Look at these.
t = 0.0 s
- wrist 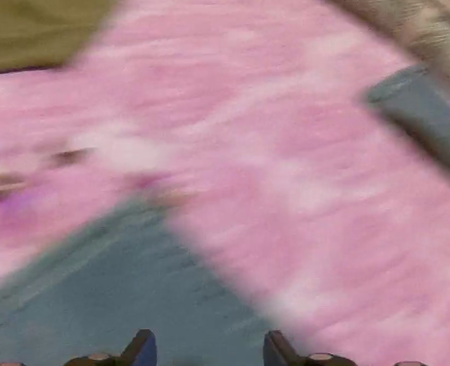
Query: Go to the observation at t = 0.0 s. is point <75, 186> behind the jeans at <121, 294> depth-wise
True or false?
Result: true
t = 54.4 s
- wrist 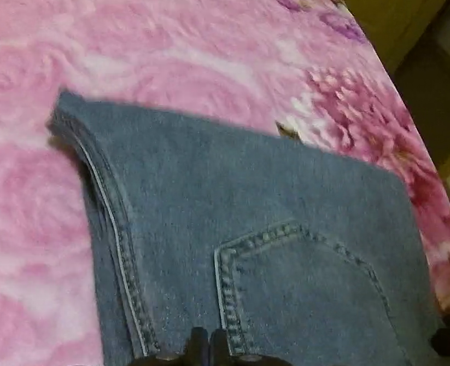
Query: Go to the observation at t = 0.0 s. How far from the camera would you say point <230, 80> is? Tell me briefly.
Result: In camera coordinates, point <230, 80> has a depth of 36.9 cm.
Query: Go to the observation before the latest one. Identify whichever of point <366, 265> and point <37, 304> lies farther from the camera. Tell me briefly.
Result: Of the two, point <366, 265> and point <37, 304>, the farther is point <366, 265>.
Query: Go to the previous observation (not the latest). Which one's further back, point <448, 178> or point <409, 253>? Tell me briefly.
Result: Given point <448, 178> and point <409, 253>, the farther one from the lens is point <448, 178>.
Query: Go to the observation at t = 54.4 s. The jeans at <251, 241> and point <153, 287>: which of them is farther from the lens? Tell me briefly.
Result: Depth comparison of the jeans at <251, 241> and point <153, 287>: the farther is the jeans at <251, 241>.
